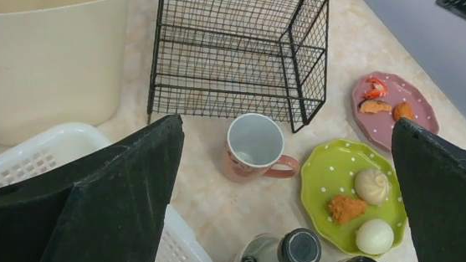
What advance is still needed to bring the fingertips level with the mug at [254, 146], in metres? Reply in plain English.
The approach-axis offset between the TCP and the mug at [254, 146] is 0.187 metres.
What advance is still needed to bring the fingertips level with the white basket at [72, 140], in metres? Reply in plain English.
The approach-axis offset between the TCP and the white basket at [72, 140] is 0.135 metres.
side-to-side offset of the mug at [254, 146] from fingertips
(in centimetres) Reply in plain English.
The off-center distance of the mug at [254, 146] from the gripper centerline is 4.3 centimetres left.
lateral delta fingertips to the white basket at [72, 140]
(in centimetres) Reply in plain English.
Taken left-right from the claw, the white basket at [72, 140] is located 24.8 centimetres left.
